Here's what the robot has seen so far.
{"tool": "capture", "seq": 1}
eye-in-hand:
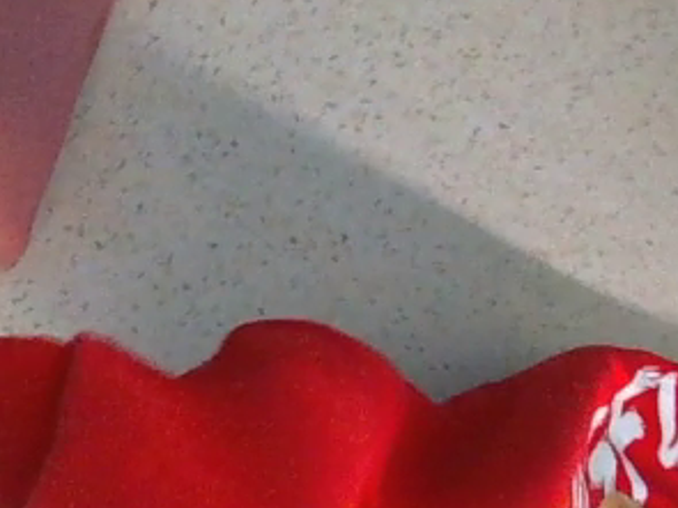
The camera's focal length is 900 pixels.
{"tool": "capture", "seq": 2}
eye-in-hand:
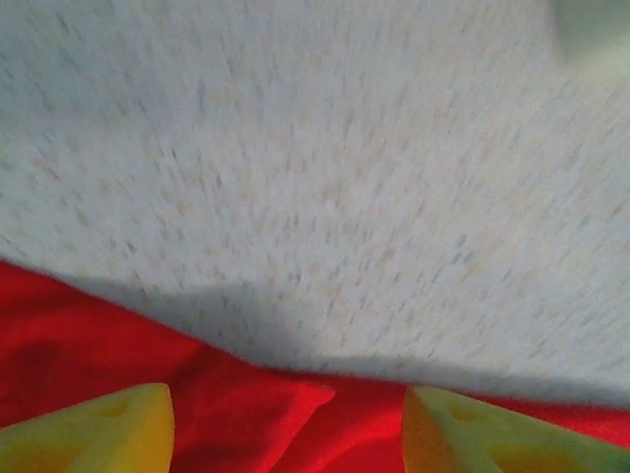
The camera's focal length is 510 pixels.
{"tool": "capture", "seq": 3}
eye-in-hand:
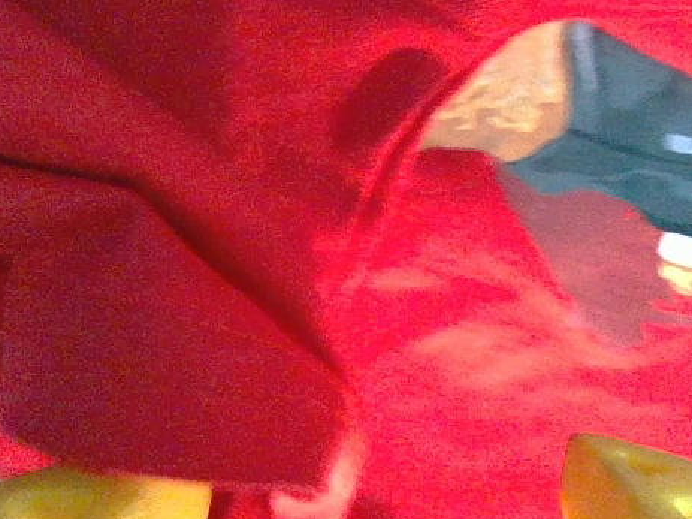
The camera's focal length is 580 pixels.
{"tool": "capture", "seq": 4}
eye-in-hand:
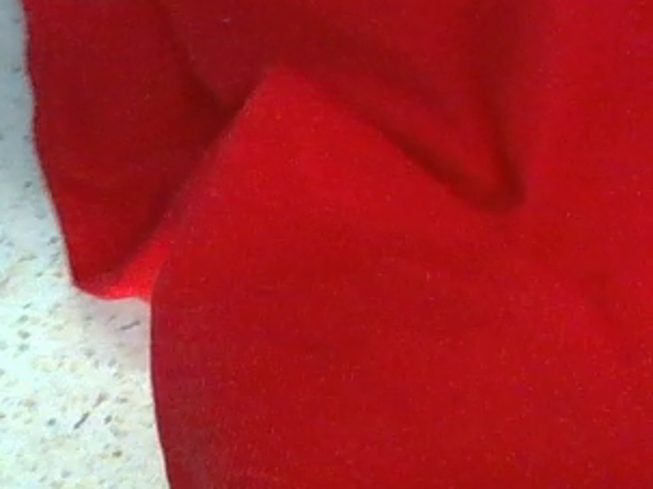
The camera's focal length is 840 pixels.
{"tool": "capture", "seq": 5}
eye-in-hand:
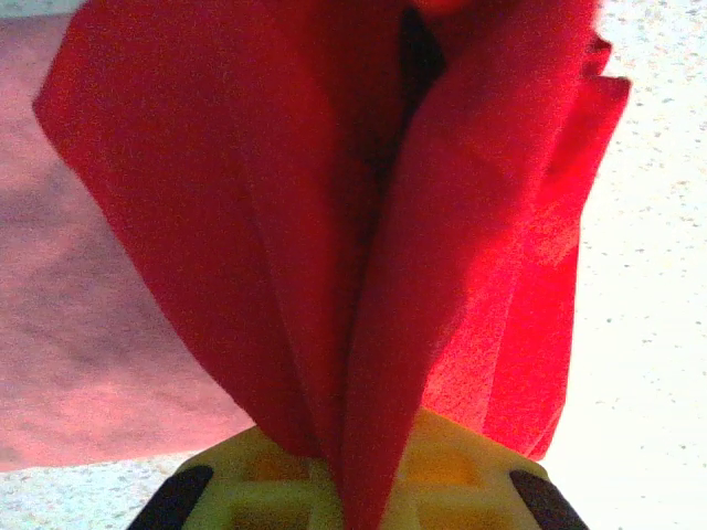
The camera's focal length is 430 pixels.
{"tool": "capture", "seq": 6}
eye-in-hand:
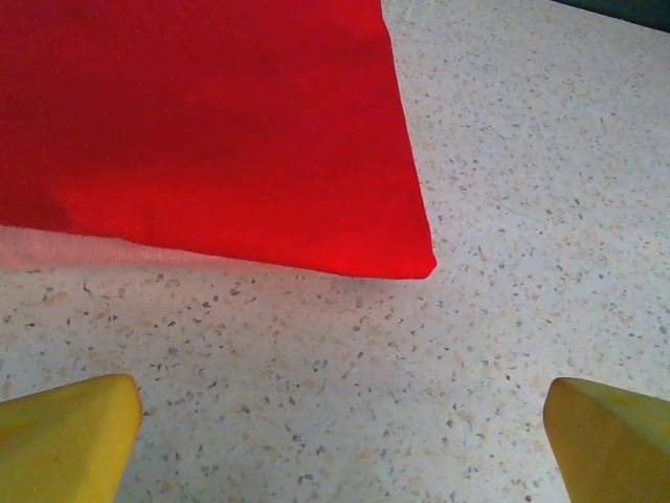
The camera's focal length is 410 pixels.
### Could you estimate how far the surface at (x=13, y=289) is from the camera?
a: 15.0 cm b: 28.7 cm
a: 15.0 cm

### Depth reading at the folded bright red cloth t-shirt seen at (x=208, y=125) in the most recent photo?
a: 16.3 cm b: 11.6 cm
a: 16.3 cm

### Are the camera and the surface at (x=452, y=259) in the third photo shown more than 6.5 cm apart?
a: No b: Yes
b: Yes

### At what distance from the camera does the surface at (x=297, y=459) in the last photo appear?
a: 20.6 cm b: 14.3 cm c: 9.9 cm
b: 14.3 cm

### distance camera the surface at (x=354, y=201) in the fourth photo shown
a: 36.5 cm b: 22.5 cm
b: 22.5 cm

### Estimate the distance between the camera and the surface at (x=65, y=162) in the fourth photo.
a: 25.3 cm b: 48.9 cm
a: 25.3 cm

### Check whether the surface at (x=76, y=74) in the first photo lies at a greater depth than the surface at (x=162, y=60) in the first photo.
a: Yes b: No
b: No

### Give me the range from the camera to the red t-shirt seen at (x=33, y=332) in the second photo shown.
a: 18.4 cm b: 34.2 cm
a: 18.4 cm

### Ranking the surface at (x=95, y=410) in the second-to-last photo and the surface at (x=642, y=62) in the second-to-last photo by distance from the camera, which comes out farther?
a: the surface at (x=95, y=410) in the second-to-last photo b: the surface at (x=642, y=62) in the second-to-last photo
b: the surface at (x=642, y=62) in the second-to-last photo

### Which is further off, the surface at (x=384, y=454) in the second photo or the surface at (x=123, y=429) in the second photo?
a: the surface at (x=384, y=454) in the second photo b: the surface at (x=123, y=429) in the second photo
a: the surface at (x=384, y=454) in the second photo

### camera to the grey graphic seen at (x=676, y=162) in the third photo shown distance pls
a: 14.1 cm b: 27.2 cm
a: 14.1 cm

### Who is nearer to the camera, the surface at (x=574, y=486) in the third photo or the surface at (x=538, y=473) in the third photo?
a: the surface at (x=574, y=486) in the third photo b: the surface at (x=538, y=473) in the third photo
a: the surface at (x=574, y=486) in the third photo

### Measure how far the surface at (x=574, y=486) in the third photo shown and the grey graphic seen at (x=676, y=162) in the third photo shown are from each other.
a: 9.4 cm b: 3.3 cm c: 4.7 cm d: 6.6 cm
a: 9.4 cm

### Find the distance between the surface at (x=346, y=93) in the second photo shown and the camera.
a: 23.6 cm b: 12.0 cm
a: 23.6 cm

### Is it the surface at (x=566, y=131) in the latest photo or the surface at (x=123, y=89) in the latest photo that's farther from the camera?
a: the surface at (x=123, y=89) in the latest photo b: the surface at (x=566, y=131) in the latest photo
b: the surface at (x=566, y=131) in the latest photo

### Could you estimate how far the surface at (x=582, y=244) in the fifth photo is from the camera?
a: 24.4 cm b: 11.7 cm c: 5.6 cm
a: 24.4 cm

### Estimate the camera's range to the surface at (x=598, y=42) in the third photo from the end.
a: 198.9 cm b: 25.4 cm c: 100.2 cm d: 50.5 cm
b: 25.4 cm

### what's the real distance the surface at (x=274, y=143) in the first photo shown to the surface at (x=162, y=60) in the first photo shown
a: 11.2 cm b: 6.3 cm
b: 6.3 cm

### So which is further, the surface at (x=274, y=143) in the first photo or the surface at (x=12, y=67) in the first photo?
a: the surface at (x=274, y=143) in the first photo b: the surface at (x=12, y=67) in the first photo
a: the surface at (x=274, y=143) in the first photo

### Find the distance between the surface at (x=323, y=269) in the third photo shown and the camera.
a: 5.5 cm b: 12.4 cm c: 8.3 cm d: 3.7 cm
b: 12.4 cm

